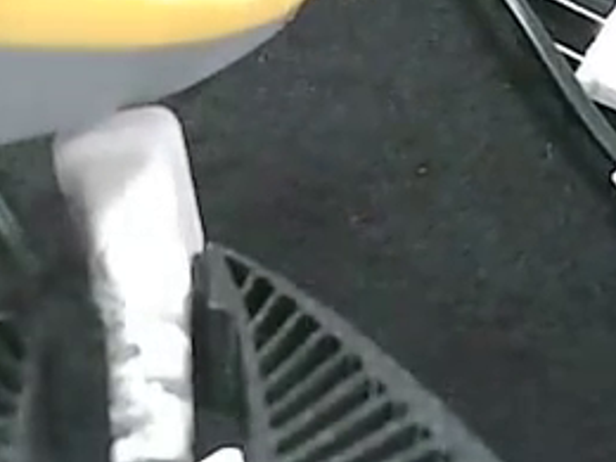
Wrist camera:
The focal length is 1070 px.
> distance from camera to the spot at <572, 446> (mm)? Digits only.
215
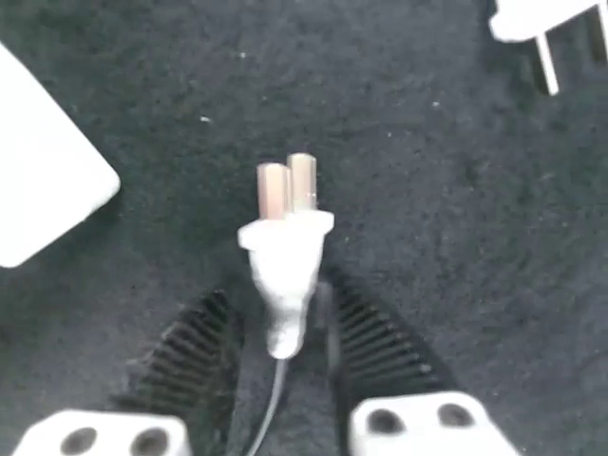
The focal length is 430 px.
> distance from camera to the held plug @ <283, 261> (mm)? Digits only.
102
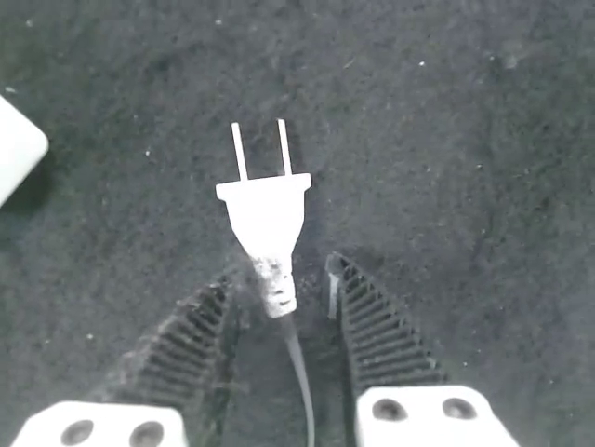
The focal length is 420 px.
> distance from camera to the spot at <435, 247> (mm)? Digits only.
129
